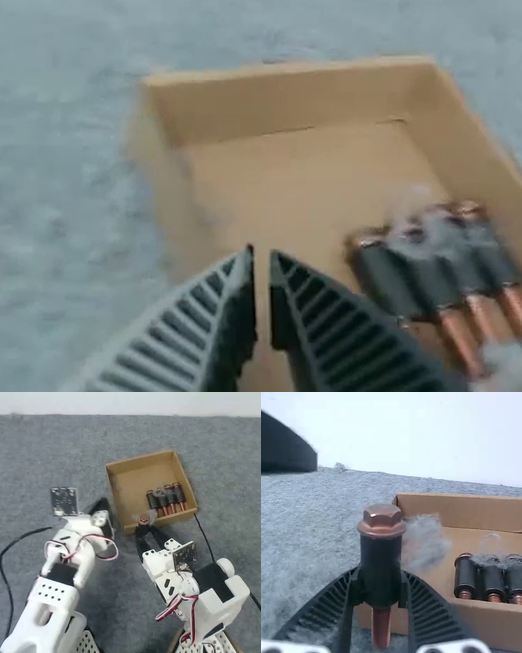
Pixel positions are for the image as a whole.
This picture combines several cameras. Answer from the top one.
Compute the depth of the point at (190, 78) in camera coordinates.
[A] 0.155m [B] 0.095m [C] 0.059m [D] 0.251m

D

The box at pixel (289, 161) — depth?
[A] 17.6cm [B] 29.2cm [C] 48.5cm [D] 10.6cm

B

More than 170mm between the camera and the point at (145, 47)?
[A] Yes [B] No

A

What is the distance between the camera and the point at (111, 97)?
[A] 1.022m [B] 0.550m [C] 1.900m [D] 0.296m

D

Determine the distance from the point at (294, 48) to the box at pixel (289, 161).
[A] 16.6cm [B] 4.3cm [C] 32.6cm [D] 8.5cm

D

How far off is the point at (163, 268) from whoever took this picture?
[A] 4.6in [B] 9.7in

B

